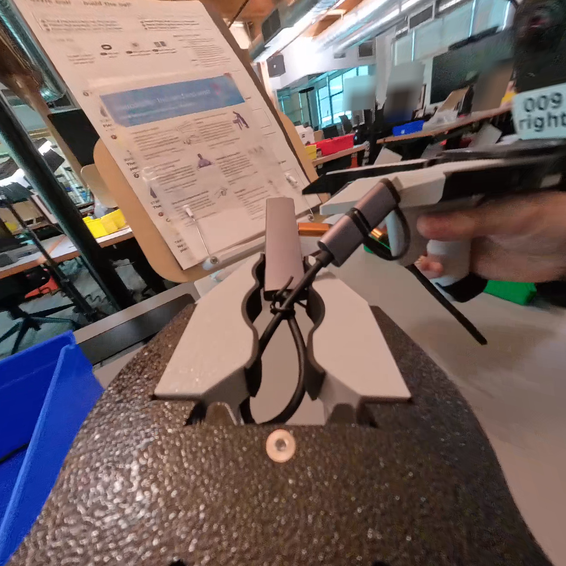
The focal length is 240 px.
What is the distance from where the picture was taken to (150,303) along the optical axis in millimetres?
515

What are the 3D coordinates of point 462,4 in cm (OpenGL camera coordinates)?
(364.1, 564.0, -480.5)

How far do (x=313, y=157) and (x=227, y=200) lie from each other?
1.92 metres

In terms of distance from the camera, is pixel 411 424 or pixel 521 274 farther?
pixel 521 274

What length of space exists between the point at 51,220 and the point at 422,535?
268.7cm

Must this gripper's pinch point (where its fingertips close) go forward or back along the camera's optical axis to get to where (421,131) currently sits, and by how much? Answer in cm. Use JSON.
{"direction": "forward", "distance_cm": 281.1}

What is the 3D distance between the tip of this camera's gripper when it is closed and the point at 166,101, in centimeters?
38.5

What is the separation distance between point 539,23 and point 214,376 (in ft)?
0.81

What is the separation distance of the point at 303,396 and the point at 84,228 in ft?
2.49

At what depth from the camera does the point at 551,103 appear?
0.482 feet

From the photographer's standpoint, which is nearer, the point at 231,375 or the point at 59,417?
the point at 231,375

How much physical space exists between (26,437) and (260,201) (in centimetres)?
42.4

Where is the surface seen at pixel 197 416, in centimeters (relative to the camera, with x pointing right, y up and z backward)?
(-2.2, -3.5, -6.2)

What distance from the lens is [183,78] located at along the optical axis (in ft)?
1.25

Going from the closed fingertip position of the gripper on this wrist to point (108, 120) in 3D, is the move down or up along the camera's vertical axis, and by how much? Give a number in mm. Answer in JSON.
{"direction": "up", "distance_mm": 212}

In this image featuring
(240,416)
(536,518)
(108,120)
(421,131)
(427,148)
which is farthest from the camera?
(427,148)

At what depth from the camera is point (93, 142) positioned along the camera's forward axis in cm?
115.9

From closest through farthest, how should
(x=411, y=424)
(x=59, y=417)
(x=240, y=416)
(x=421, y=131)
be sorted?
(x=411, y=424), (x=240, y=416), (x=59, y=417), (x=421, y=131)

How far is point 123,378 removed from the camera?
67mm

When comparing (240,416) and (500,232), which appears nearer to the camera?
(240,416)

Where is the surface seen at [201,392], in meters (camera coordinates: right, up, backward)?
(-0.022, -0.029, -0.064)

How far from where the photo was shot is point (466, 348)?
10.04 inches

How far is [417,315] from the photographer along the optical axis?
312 mm

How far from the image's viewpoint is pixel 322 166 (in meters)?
2.12

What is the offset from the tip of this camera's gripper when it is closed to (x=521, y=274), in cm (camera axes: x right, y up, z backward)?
(18.2, -0.8, -2.9)

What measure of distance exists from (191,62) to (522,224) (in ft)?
1.69

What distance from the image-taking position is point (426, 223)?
0.14 meters
